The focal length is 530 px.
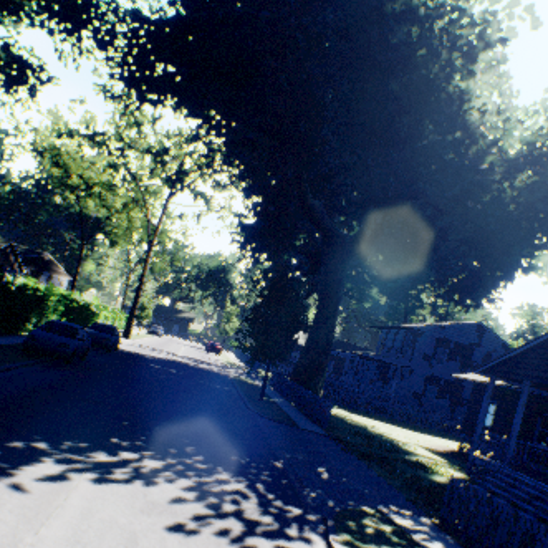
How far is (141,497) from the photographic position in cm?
884

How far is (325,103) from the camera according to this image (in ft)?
87.4

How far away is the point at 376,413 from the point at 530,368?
2237cm

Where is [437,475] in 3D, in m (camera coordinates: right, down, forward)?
(6.38, 7.86, 19.39)

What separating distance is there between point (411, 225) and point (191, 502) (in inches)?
1082

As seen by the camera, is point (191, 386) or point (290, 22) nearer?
point (191, 386)

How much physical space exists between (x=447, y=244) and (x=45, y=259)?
161ft

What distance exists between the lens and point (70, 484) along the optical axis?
28.3 feet

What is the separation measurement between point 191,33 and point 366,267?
66.2 feet

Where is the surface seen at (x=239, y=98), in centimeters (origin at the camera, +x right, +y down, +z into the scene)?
(-190, -1004, 3271)

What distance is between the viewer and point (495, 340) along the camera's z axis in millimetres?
46762

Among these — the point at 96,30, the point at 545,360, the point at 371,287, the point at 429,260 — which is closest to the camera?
the point at 545,360

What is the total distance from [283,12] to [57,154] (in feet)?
119

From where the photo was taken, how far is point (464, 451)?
3098 centimetres

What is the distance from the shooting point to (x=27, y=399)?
14.2m

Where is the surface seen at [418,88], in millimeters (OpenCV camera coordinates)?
(7474, -9327, 28061)

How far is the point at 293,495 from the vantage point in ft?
37.0

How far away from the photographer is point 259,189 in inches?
1446

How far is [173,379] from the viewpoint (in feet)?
92.1

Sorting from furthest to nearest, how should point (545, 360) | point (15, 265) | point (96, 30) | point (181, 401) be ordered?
point (15, 265) > point (96, 30) > point (181, 401) > point (545, 360)

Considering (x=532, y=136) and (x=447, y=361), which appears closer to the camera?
(x=532, y=136)

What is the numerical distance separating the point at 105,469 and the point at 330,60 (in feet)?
83.3

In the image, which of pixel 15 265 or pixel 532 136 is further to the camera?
pixel 15 265
